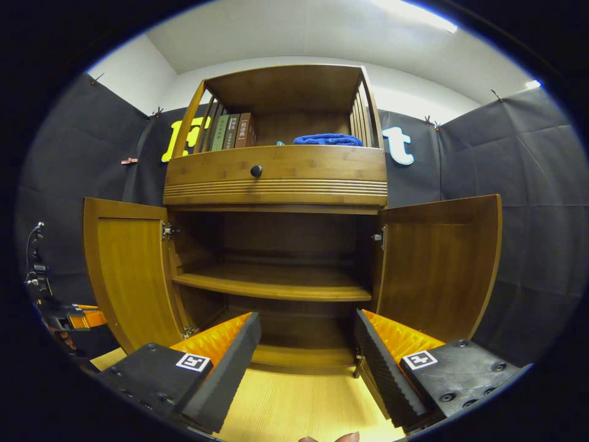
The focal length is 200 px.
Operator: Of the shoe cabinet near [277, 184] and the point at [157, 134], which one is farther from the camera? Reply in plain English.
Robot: Between the shoe cabinet near [277, 184] and the point at [157, 134], the one that lies farther from the camera is the point at [157, 134].
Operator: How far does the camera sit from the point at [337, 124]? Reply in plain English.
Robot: Measured from the camera, the point at [337, 124] is 68.6 cm away.
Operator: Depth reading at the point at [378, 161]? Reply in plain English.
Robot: The point at [378, 161] sits 36.8 cm from the camera.
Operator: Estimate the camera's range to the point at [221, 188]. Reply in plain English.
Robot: Measured from the camera, the point at [221, 188] is 39.7 cm away.
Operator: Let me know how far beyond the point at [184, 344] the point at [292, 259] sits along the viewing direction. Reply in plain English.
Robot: The depth gap between the point at [184, 344] and the farther point at [292, 259] is 66.3 cm.
